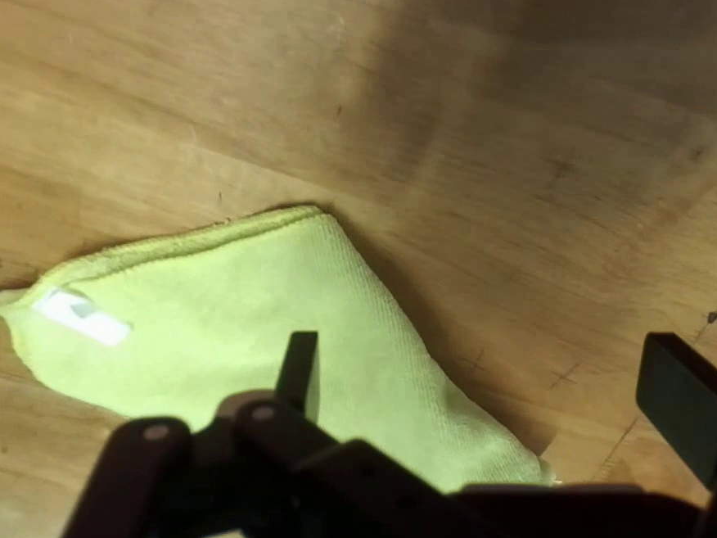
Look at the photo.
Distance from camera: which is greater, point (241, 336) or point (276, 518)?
point (241, 336)
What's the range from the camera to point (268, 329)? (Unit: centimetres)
26.1
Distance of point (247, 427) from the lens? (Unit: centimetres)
11.1
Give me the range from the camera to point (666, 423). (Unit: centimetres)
14.5
